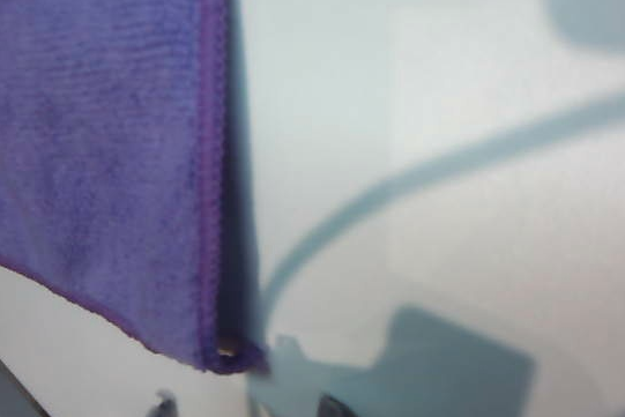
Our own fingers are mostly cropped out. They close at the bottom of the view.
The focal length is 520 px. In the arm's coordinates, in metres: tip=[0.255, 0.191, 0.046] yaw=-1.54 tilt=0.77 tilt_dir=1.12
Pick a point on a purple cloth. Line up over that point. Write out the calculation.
Purple cloth: pixel (76, 34)
Where the gripper would land: (313, 363)
Error right in the image ≈ -0.063 m
Error up in the image ≈ 0.067 m
Image right, in the arm's axes = (cos(yaw), sin(yaw)) = (cos(-1.54), sin(-1.54)) = (0.031, -1.000)
Image up, in the arm's axes = (-sin(yaw), cos(yaw)) = (1.000, 0.031)
Move = error right × image right + error up × image up = -0.063 × (0.031, -1.000) + 0.067 × (1.000, 0.031) = (0.065, 0.065) m
Target = tip + move = (0.255, 0.191) + (0.065, 0.065) = (0.320, 0.256) m
Distance to move = √(0.065² + 0.065²) = 0.092 m
Lined up before the move (within 0.02 m)? 0.092 ≥ 0.02, so no
